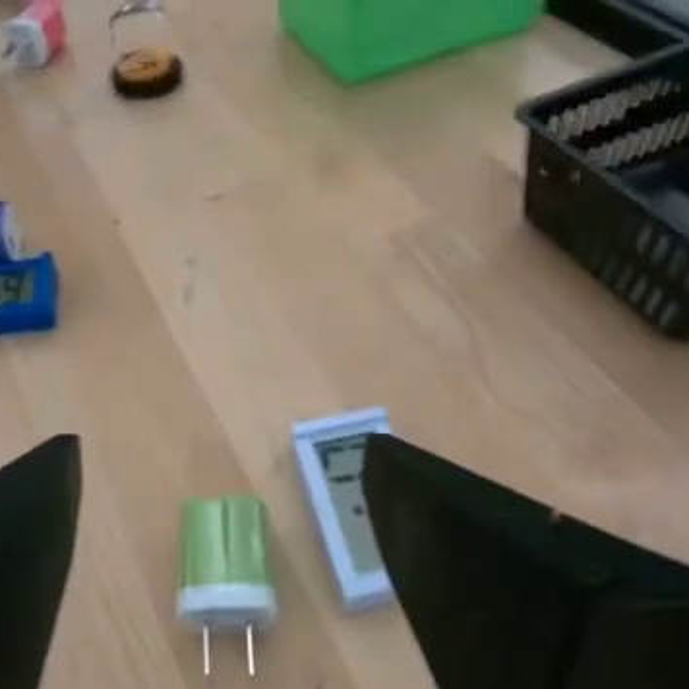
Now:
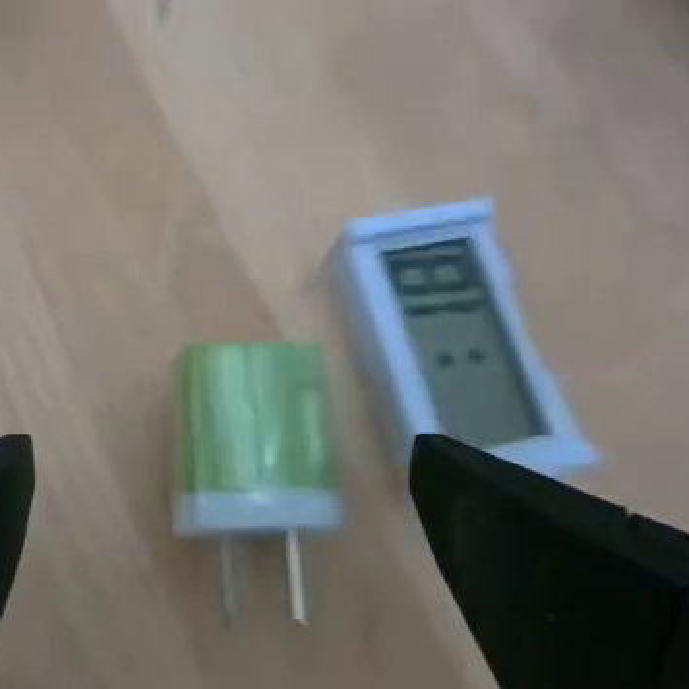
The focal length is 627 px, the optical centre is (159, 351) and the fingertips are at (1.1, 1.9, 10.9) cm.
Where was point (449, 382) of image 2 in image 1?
[360, 525]
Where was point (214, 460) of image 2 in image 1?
[197, 566]
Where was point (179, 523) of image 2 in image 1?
[177, 611]
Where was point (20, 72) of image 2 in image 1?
[100, 340]
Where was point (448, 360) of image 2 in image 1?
[359, 511]
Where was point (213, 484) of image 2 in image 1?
[195, 581]
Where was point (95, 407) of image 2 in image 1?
[134, 537]
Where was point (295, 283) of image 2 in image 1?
[269, 467]
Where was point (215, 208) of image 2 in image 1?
[217, 418]
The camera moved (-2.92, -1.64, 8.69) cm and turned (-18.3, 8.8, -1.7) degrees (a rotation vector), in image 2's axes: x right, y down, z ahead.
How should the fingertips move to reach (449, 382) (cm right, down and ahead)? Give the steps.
Same point in image 1: (360, 525)
Lens distortion: small
With the camera's turn undone = (360, 525) rotated by (18.3, -8.8, 1.7) degrees = (250, 322)
Disparity in x = 250 - 449 = -199 px
Pixels from centre = 250 - 159 = 91 px
Depth = (focal length * move right - pixels from centre * move ahead) / disparity = (627 * (-2.92) - 91 * 8.69) / (-199) = (-1830.84 - 790.79) / (-199) = -2621.63 / (-199) = 13.2 cm
Right of the camera = (x - centre x) * depth / focal length = (449 - 159) * 13.2 / 627 = 6.1 cm
Down from the camera = (y - centre y) * depth / focal length = (382 - 351) * 13.2 / 627 = 0.7 cm
Offset = (right, down, depth) - fingertips = (6.1, 0.7, 13.2) - (1.1, 1.9, 10.9) = (5.0, -1.2, 2.3) cm
Between the fingers? no
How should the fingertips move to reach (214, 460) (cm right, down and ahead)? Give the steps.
Same point in image 1: (197, 566)
Lens distortion: small
With the camera's turn undone = (197, 566) rotated by (18.3, -8.8, 1.7) degrees = (97, 357)
Disparity in x = 97 - 214 = -117 px
Pixels from centre = 97 - 159 = -62 px
Depth = (focal length * move right - pixels from centre * move ahead) / disparity = (627 * (-2.92) - (-62) * 8.69) / (-117) = (-1830.84 - (-538.78)) / (-117) = -1292.06 / (-117) = 11.0 cm
Right of the camera = (x - centre x) * depth / focal length = (214 - 159) * 11.0 / 627 = 1.0 cm
Down from the camera = (y - centre y) * depth / focal length = (460 - 351) * 11.0 / 627 = 1.9 cm
Offset = (right, down, depth) - fingertips = (1.0, 1.9, 11.0) - (1.1, 1.9, 10.9) = (-0.1, 0.0, 0.1) cm
Between the fingers? yes
